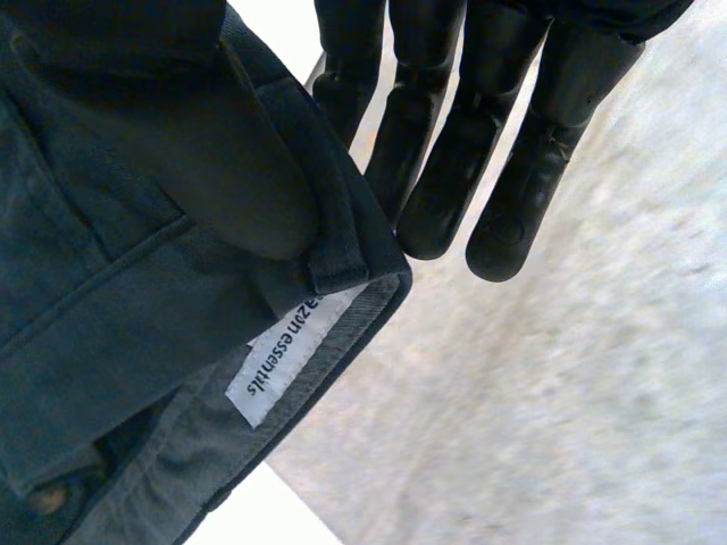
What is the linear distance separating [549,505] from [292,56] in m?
0.90

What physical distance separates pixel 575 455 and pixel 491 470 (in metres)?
0.11

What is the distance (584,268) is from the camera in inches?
23.43

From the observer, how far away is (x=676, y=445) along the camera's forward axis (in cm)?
50.4

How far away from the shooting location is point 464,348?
64.6 cm

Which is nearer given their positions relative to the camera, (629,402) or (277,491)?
(629,402)

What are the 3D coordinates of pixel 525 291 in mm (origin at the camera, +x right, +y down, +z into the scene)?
(232, 31, 624)

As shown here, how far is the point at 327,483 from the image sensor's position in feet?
2.28

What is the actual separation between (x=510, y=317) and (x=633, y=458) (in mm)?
217

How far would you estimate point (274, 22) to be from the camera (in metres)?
0.89

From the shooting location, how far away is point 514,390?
60.0 centimetres

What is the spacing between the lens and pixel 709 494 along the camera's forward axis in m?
0.48

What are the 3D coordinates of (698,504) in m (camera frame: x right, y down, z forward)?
(0.369, 0.257, 0.483)

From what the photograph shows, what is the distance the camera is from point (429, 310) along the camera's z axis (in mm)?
684

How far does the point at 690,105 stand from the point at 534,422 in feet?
1.52
